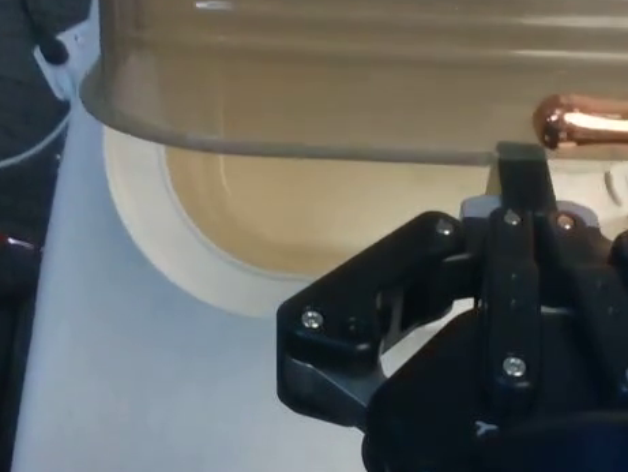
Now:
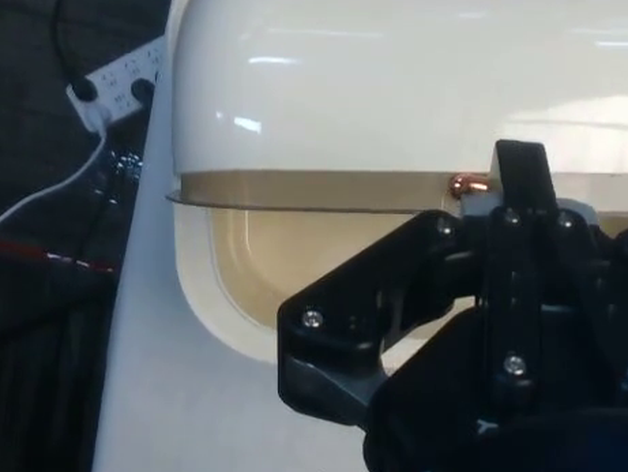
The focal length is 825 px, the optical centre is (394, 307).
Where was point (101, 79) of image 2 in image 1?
[73, 40]
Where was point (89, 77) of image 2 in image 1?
[60, 37]
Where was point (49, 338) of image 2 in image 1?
[3, 332]
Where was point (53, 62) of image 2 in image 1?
[20, 20]
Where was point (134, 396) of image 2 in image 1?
[66, 379]
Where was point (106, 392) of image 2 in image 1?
[30, 373]
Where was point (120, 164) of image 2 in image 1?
hidden
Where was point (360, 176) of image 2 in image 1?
out of view
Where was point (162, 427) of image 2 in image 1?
[104, 422]
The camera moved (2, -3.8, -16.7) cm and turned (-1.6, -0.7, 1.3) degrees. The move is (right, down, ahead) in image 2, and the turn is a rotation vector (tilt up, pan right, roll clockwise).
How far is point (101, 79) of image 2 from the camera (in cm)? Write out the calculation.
Match in image 1: (73, 40)
Lens distortion: small
Without the rotation = (73, 40) rotated by (1.6, 0.7, -1.3) degrees = (75, 23)
Parallax in y = 23 - 79 = -56 px
Pixels from centre = 23 - 307 = -284 px
Depth = (focal length * move down - pixels from centre * move ahead) / parallax = (825 * (-3.8) - (-284) * (-16.7)) / (-56) = (-3135 - 4742.8) / (-56) = -7877.8 / (-56) = 140.7 cm
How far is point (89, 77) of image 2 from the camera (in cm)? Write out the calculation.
Match in image 1: (60, 37)
Lens distortion: small
Without the rotation = (60, 37) rotated by (1.6, 0.7, -1.3) degrees = (62, 20)
Parallax in y = 20 - 77 = -57 px
Pixels from centre = 20 - 307 = -287 px
Depth = (focal length * move down - pixels from centre * move ahead) / parallax = (825 * (-3.8) - (-287) * (-16.7)) / (-57) = (-3135 - 4792.9) / (-57) = -7927.9 / (-57) = 139.1 cm
